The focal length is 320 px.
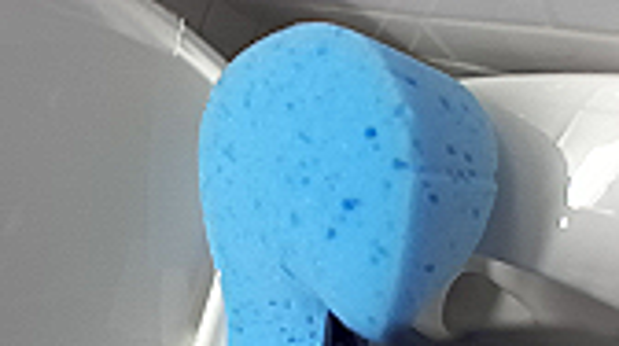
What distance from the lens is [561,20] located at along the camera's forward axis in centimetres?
15.2

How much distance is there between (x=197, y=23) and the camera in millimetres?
452

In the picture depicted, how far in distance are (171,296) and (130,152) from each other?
0.391 ft

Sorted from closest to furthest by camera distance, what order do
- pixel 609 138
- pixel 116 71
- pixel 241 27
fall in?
pixel 609 138 < pixel 116 71 < pixel 241 27

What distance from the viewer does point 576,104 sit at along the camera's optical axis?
123 millimetres

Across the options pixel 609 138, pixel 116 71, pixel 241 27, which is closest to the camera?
pixel 609 138

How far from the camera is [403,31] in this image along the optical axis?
253 mm

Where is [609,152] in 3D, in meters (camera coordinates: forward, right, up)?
(0.117, 0.113, 0.008)

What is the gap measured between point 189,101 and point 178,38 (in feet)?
0.133

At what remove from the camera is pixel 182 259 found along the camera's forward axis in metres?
0.253

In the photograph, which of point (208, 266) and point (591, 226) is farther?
point (208, 266)

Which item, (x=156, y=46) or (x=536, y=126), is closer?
(x=536, y=126)

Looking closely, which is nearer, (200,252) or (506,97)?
(506,97)

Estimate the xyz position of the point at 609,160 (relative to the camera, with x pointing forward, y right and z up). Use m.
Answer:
(0.117, 0.113, 0.006)

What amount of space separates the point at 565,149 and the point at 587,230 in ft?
0.104

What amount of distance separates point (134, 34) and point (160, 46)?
0.050 feet

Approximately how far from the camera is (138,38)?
0.652ft

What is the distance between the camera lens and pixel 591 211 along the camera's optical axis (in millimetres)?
120

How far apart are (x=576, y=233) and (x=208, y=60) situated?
210 millimetres

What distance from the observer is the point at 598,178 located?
0.119 metres

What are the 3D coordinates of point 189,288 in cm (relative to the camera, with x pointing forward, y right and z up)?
(26.1, -9.0, -9.2)

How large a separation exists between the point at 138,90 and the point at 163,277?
142mm

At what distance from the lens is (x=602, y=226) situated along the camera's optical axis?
0.117 meters
